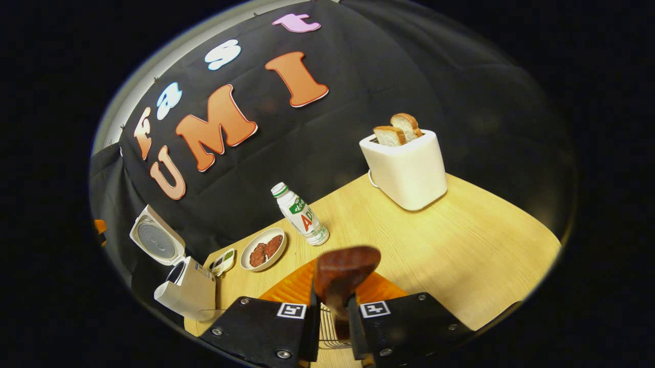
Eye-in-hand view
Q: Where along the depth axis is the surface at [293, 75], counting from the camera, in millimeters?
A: Around 508 mm.
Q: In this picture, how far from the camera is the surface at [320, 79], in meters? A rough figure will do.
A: Around 0.53 m.
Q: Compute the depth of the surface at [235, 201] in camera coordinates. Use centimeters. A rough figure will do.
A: Around 70 cm.
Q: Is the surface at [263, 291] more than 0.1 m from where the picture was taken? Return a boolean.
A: True
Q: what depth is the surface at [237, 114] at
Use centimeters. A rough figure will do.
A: Around 53 cm.
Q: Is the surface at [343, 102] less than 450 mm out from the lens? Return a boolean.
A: False
